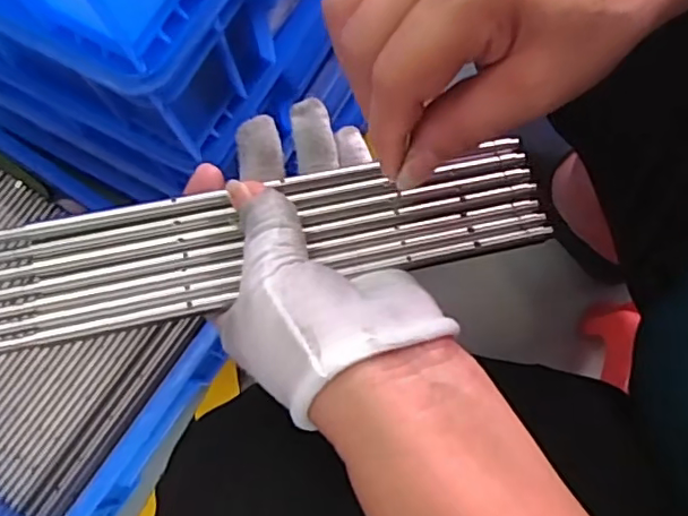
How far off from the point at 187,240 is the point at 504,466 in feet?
0.523

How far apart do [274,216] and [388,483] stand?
113mm

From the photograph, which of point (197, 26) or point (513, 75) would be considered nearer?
point (513, 75)

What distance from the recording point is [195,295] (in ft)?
0.887

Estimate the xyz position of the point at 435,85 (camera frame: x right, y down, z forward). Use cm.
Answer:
(3.1, -5.9, 21.8)

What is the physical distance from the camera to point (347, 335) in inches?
8.78

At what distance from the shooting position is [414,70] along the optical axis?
21.5 centimetres

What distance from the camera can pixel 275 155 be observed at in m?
0.292

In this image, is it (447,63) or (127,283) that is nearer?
(447,63)

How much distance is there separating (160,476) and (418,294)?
20.21 inches

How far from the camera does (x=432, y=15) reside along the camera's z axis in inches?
8.20

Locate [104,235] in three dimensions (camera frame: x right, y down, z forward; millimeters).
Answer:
(-102, -9, 276)

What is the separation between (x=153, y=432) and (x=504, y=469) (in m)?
0.434

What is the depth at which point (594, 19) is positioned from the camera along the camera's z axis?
0.210 m

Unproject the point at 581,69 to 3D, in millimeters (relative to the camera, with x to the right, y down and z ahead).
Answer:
(82, -65, 219)

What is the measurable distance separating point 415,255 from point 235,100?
198 millimetres

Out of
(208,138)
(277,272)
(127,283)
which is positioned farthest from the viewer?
(208,138)

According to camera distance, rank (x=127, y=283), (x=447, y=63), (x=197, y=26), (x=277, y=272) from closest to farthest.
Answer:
(x=447, y=63) < (x=277, y=272) < (x=127, y=283) < (x=197, y=26)

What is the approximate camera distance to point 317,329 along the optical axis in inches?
8.81

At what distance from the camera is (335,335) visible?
8.76 inches

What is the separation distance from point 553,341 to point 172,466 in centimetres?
42.3

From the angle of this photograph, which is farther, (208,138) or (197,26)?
(208,138)

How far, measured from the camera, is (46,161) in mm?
641
